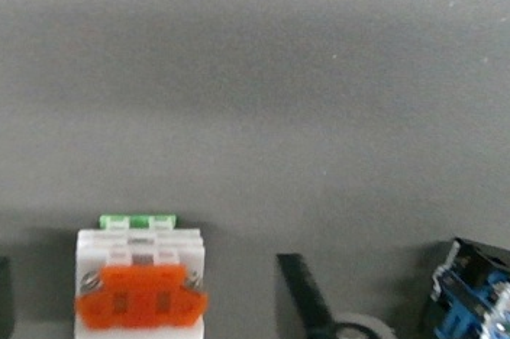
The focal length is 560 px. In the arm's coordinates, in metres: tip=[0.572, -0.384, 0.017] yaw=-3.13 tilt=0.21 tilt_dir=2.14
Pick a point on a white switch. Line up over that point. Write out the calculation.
White switch: pixel (141, 302)
Where the gripper would land: (144, 301)
Error right in the picture ≈ -0.001 m
Error up in the picture ≈ 0.006 m
Picture right, in the arm's axes = (cos(yaw), sin(yaw)) = (cos(-3.13), sin(-3.13)) = (-1.000, -0.012)
Picture up, in the arm's axes = (-sin(yaw), cos(yaw)) = (0.012, -1.000)
Move = error right × picture right + error up × picture up = -0.001 × (-1.000, -0.012) + 0.006 × (0.012, -1.000) = (0.001, -0.006) m
New position = tip + move = (0.572, -0.384) + (0.001, -0.006) = (0.573, -0.390) m
Distance to move = √(0.001² + (-0.006)²) = 0.006 m
Lined up to begin with (within 0.02 m)? 0.006 < 0.02, so yes
